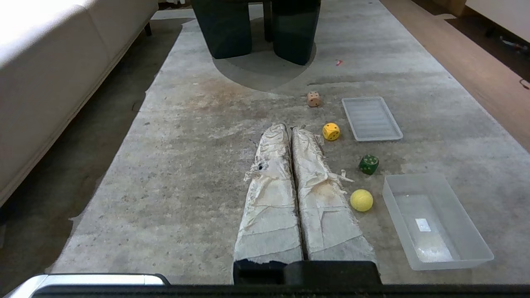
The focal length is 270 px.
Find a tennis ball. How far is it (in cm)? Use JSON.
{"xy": [361, 199], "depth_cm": 77.5}
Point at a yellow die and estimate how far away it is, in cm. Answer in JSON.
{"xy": [330, 129], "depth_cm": 100.5}
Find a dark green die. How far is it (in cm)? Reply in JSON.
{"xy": [369, 164], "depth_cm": 87.6}
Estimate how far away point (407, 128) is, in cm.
104.9
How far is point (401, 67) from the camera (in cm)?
137.3
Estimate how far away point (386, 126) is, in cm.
105.9
